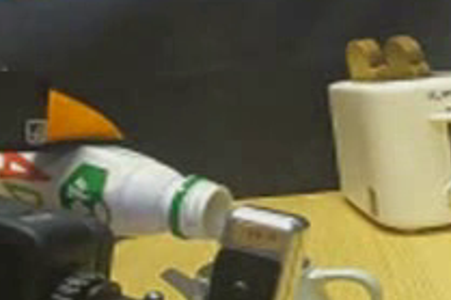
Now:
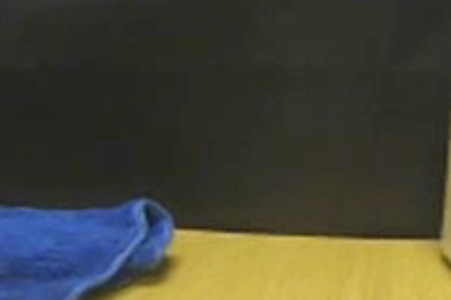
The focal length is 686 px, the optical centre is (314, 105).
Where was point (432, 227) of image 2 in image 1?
[333, 181]
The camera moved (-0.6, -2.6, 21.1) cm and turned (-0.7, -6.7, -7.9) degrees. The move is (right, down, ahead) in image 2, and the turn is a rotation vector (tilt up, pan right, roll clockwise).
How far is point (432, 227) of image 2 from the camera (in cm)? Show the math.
Same point in image 1: (333, 181)
Lens distortion: too large to triangulate
Depth by eye ~ 61.1 cm
